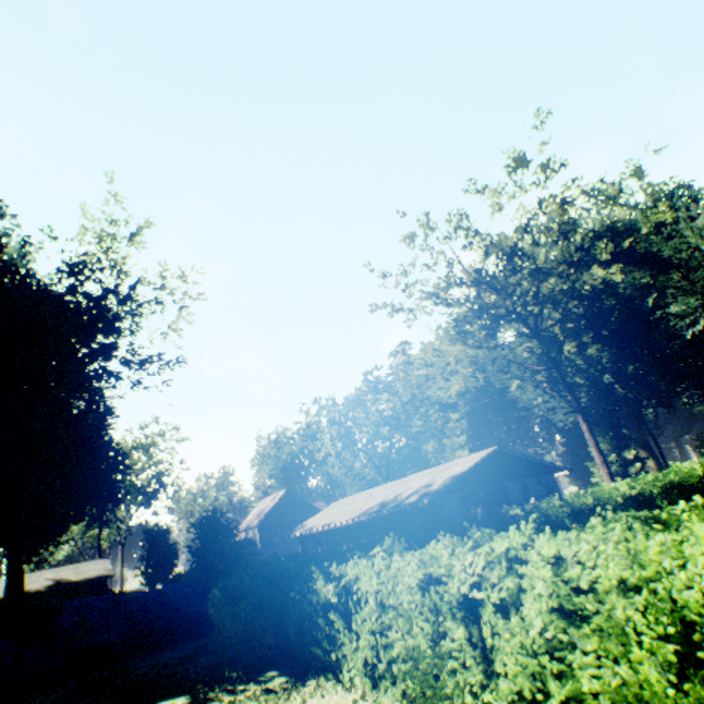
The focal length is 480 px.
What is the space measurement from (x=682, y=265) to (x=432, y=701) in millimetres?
61841

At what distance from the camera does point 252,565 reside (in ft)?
83.9

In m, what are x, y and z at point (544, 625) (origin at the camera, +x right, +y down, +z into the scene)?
(2.30, 3.31, 5.57)

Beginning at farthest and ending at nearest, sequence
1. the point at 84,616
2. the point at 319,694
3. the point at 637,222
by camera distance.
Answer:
the point at 637,222 > the point at 84,616 > the point at 319,694

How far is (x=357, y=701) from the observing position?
803 cm

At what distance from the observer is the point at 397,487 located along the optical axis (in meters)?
34.1

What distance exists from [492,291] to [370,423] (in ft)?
77.7

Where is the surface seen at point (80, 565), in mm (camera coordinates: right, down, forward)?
(-31675, 25104, 53166)

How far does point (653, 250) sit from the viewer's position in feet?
184

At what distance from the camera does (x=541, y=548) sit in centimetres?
578

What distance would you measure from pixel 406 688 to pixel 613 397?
206 feet

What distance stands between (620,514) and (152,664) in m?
16.1

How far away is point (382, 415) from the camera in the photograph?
57.3 metres

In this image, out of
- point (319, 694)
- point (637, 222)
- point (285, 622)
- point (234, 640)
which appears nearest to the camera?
point (319, 694)

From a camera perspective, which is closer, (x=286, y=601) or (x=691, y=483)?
(x=286, y=601)

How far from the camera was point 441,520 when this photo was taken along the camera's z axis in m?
26.1

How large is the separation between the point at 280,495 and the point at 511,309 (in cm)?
4495

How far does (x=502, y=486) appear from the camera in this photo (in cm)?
2904

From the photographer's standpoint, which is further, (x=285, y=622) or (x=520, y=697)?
(x=285, y=622)

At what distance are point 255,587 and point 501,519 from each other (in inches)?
425

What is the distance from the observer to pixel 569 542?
5.66 meters

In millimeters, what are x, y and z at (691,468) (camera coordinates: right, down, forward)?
(18700, 6587, 26534)

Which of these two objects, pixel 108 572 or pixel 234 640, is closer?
pixel 234 640
